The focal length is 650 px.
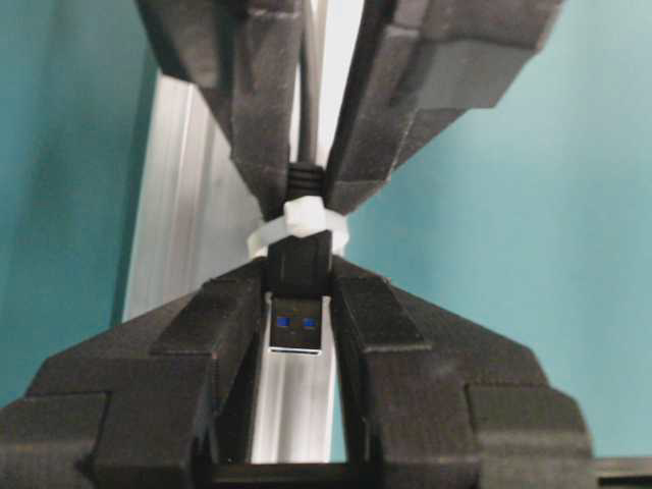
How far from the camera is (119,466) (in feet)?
0.22

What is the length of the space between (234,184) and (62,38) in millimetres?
85

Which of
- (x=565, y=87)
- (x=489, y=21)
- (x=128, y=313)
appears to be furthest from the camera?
(x=565, y=87)

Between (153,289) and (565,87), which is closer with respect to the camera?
(153,289)

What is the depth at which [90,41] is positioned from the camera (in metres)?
0.22

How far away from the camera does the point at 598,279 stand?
0.21 meters

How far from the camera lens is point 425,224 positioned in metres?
0.21

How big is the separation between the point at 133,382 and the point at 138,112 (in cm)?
15.3

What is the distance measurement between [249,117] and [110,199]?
0.354ft

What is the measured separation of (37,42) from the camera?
218 millimetres

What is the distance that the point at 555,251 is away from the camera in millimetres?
215

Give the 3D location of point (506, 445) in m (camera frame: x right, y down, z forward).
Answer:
(0.021, 0.022, 0.069)

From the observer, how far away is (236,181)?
0.19 metres

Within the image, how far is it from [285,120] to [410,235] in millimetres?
104

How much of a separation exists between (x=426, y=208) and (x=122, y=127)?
0.341ft

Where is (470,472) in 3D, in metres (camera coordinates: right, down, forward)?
(0.016, 0.024, 0.067)

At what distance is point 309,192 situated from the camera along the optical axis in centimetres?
14.9

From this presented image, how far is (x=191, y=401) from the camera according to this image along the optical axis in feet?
0.25

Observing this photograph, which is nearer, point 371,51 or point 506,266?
point 371,51

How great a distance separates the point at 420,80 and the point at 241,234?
0.318 feet

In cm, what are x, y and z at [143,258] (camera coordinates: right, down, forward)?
(-4.9, 0.5, 18.5)

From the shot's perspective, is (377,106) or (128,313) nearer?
(377,106)

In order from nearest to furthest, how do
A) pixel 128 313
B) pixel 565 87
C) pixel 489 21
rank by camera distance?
pixel 489 21
pixel 128 313
pixel 565 87
